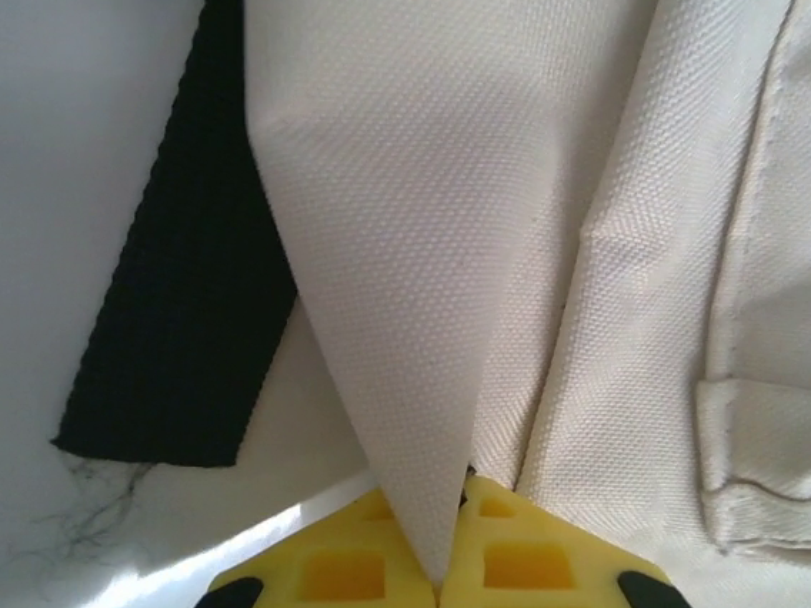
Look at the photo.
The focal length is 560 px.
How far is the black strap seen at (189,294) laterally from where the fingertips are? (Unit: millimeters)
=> 37 millimeters left
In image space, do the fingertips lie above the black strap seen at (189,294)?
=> No
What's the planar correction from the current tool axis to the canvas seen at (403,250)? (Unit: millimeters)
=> 5 millimeters left; 47 millimeters up
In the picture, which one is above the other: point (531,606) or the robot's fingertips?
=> The robot's fingertips
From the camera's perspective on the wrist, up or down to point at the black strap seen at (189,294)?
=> Up
